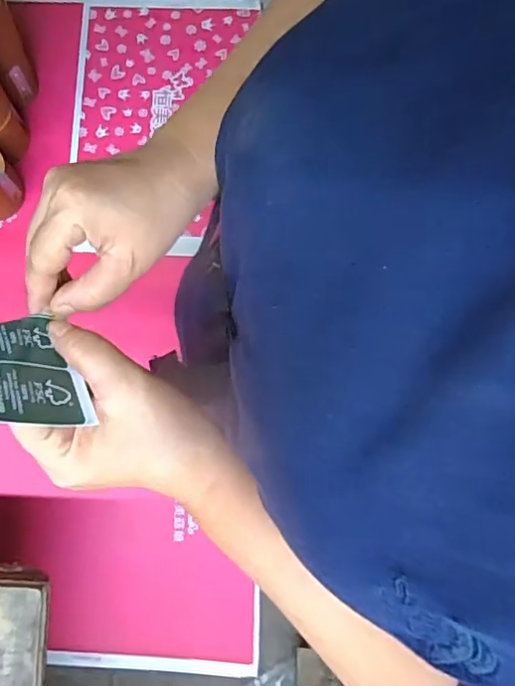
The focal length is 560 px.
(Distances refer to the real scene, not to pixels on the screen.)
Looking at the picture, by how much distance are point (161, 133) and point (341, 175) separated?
12.9 cm

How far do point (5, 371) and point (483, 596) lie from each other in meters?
0.190

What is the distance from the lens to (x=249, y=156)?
223mm

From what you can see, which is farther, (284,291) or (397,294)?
(284,291)

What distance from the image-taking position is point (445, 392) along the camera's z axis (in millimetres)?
169

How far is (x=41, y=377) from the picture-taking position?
251mm

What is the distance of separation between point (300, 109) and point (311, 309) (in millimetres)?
74

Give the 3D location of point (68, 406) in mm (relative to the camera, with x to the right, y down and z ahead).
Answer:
(-88, 26, 249)

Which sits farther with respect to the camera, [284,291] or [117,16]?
[117,16]

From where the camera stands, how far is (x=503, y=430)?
0.160 meters

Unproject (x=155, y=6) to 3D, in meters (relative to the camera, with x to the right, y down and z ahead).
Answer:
(-0.161, -0.528, 0.783)

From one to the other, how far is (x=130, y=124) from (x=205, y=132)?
22.30 inches

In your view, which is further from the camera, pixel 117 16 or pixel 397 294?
pixel 117 16

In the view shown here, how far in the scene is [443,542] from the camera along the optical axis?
6.92 inches

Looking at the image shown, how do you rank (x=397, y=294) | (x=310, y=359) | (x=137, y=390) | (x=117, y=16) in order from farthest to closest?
1. (x=117, y=16)
2. (x=137, y=390)
3. (x=310, y=359)
4. (x=397, y=294)

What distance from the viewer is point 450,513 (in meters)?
0.173

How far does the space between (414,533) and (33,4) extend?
0.904m

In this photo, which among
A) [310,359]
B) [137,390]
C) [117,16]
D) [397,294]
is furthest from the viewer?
[117,16]

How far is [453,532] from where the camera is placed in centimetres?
17.3

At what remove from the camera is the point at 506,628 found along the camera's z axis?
0.557 feet

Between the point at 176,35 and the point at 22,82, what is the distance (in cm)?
25.1

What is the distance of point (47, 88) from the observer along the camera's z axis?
0.763 meters

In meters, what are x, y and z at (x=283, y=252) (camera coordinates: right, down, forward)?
(0.007, -0.037, 0.212)
